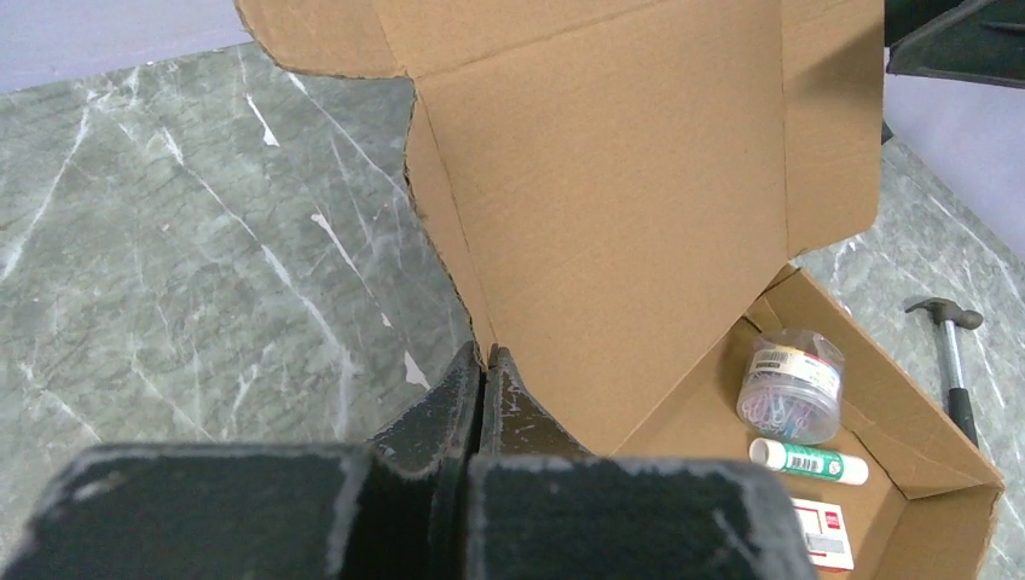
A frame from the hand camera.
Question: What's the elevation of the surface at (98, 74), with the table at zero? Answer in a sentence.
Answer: Its height is 0.0 centimeters.

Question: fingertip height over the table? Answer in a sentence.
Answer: I'd estimate 17.3 centimeters.

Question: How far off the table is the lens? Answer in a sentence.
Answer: It's 31.1 centimeters up.

